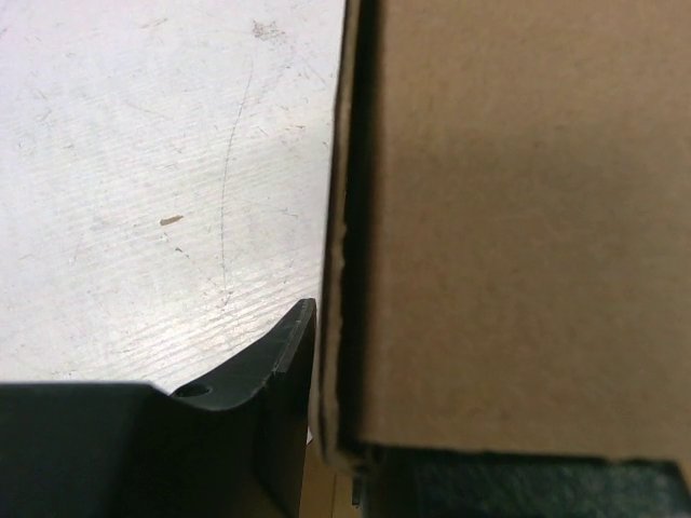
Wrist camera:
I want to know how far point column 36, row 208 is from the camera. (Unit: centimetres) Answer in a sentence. The distance between the lens and point column 36, row 208 is 22.4 centimetres.
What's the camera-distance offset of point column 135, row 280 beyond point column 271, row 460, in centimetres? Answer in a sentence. Depth-wise, point column 135, row 280 exceeds point column 271, row 460 by 15.3 centimetres.
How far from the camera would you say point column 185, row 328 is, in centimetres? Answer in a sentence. Point column 185, row 328 lies at roughly 22.0 centimetres from the camera.
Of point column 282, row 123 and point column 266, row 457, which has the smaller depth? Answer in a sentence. Between point column 282, row 123 and point column 266, row 457, the one more in the foreground is point column 266, row 457.
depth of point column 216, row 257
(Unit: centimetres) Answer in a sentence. From the viewpoint of this photo, point column 216, row 257 is 22.8 centimetres away.
